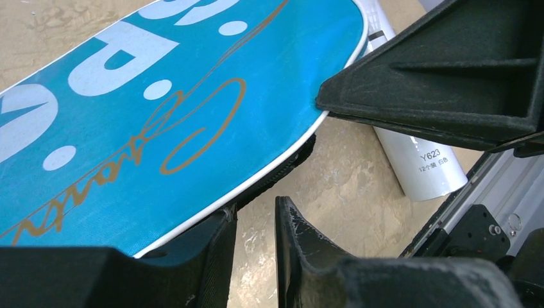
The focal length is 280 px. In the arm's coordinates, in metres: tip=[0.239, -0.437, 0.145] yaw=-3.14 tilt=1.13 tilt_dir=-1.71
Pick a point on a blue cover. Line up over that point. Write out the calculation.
Blue cover: at (153, 118)
Where the gripper would land: (227, 217)
Gap right in the picture ≈ -0.061 m
Gap up in the picture ≈ 0.046 m
Picture right, in the arm's axes = (cos(yaw), sin(yaw)) = (cos(-3.14), sin(-3.14)) = (-1.000, -0.002)
Picture up, in the arm's axes = (-sin(yaw), cos(yaw)) = (0.002, -1.000)
Move = gap right · picture right + gap up · picture up = -0.061 · (-1.000, -0.002) + 0.046 · (0.002, -1.000) = (0.061, -0.046) m
Target = tip + move = (0.239, -0.437) + (0.061, -0.046) = (0.300, -0.483) m
Distance to move = √(0.061² + (-0.046)²) = 0.076 m
Lined up to begin with (within 0.02 m)? 0.076 ≥ 0.02, so no
